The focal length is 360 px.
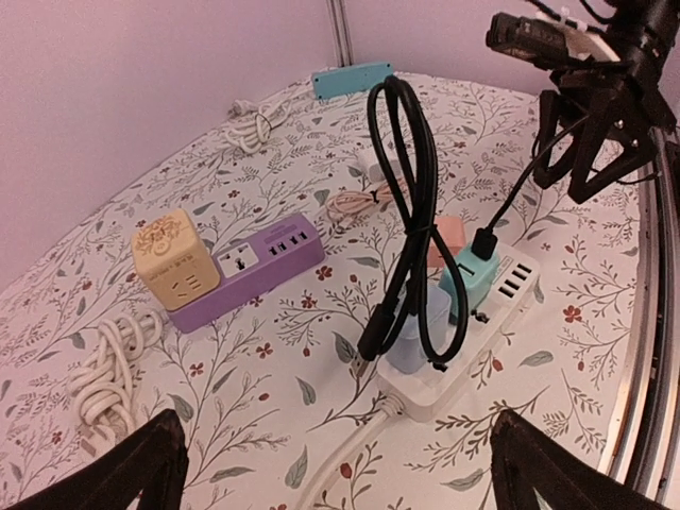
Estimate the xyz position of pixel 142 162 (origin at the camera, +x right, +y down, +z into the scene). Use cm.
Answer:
(-33.8, -15.3, 55.8)

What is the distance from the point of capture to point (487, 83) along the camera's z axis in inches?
26.87

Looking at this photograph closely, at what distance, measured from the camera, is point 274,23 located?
26.01 inches

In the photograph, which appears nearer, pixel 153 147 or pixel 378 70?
pixel 153 147

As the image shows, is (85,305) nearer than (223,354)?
No

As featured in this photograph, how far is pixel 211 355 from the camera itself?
0.952 ft

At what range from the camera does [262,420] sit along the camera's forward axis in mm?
244

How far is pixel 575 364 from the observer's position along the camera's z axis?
0.228 m

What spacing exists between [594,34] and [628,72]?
0.036 metres

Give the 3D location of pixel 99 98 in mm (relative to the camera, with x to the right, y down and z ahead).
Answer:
(-373, -238, 451)

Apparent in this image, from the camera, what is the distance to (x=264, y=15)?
2.068ft

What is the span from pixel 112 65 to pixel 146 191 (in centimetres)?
21.8

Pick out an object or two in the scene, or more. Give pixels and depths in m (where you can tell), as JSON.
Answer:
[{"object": "light blue plug", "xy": [413, 334]}, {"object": "pink plug", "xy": [452, 237]}, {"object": "teal plug", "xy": [475, 281], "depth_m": 0.220}, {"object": "yellow cube adapter", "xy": [175, 258], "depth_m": 0.257}, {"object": "white power strip", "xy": [502, 310], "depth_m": 0.245}, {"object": "purple power strip", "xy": [267, 256], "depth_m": 0.323}]

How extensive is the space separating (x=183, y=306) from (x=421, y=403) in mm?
208

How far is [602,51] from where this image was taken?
0.176 metres

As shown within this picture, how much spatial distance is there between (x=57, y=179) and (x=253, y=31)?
0.464 m

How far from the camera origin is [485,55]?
641 mm

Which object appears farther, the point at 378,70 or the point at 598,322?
the point at 378,70
